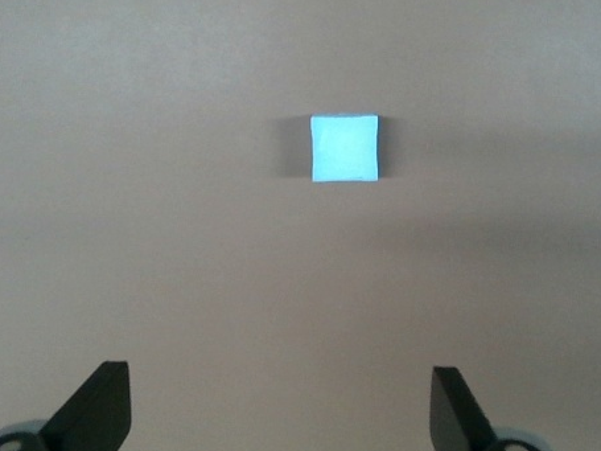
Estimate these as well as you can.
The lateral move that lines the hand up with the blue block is 3.7cm to the right.
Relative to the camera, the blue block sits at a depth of 47.0cm.
